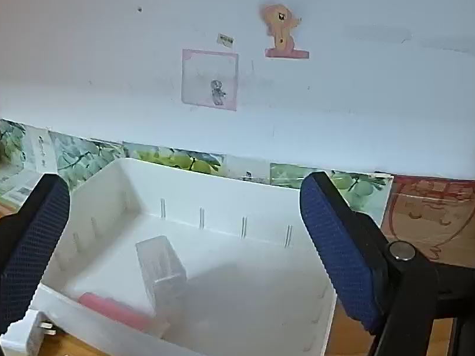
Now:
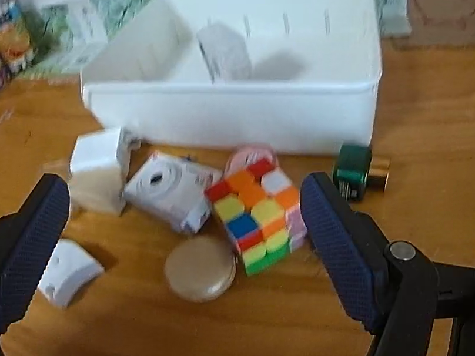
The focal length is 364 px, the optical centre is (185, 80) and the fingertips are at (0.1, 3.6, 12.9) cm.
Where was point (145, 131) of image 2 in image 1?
[62, 324]
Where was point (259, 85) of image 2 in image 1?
[180, 351]
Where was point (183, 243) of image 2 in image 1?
out of view
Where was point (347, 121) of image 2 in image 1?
out of view
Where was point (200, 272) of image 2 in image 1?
out of view
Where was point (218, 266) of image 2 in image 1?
out of view
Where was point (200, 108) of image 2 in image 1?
[119, 331]
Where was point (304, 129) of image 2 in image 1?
out of view
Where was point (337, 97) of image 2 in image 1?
out of view
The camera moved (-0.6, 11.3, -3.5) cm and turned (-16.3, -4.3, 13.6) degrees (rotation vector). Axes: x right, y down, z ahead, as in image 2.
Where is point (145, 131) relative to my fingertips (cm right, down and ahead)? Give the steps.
Same point in image 1: (62, 324)
Lens distortion: too large to triangulate
Estimated depth ~ 37.6 cm
Right of the camera = (x - centre x) * depth / focal length = (145 - 185) * 37.6 / 364 = -4.1 cm
Down from the camera = (y - centre y) * depth / focal length = (131 - 80) * 37.6 / 364 = 5.3 cm
From the fingertips = (right, down, depth) - fingertips = (-4.1, 5.3, 37.6) - (0.1, 3.6, 12.9) = (-4.2, 1.7, 24.7) cm
Between the fingers? no
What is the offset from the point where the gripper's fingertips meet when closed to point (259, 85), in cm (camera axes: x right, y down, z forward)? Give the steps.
Same point in image 1: (180, 351)
Lens distortion: too large to triangulate
Estimated depth ~ 27.6 cm
Right of the camera = (x - centre x) * depth / focal length = (259 - 185) * 27.6 / 364 = 5.6 cm
Down from the camera = (y - centre y) * depth / focal length = (85 - 80) * 27.6 / 364 = 0.4 cm
From the fingertips = (right, down, depth) - fingertips = (5.6, 0.4, 27.6) - (0.1, 3.6, 12.9) = (5.5, -3.2, 14.7) cm
Between the fingers? no
